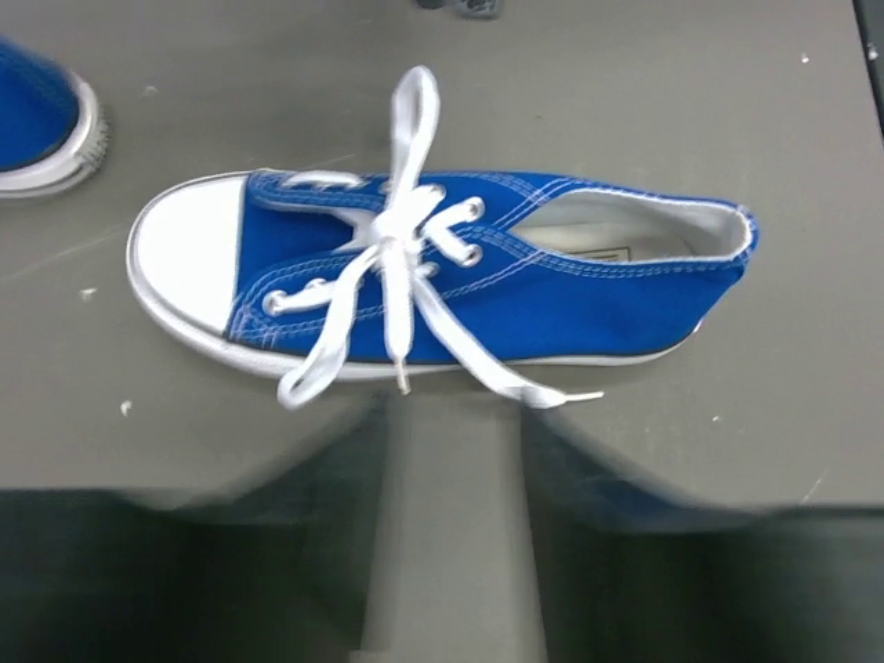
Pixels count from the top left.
How far left or right of the fingertips is the shoe at x=53, y=134? Give it in inches. A rough figure will do.
=> left: 7 inches
Distance between end-effector fingertips and the small blue canvas sneaker at x=293, y=276? Give it in inches. A rough figure will do.
=> ~4 inches
How far does the arm still need to advance before the fingertips are even with the shoe at x=53, y=134? Give it in inches. A rough figure will do.
=> ~6 inches
